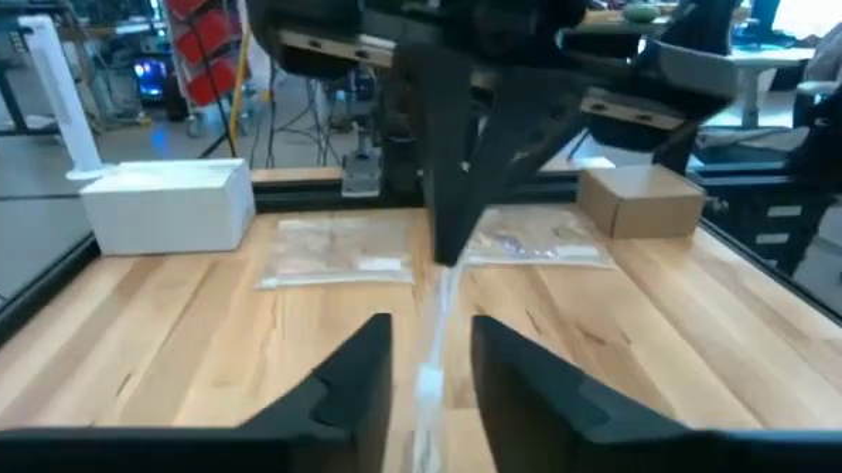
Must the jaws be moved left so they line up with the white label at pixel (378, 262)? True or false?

True.

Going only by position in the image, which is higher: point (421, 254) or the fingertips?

Point (421, 254).

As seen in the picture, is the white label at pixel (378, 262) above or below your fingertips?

Above.

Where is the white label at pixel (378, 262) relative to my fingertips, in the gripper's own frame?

Left: 2.7 cm; down: 11.9 cm; forward: 37.2 cm.

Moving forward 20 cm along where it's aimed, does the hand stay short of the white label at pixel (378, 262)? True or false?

True.

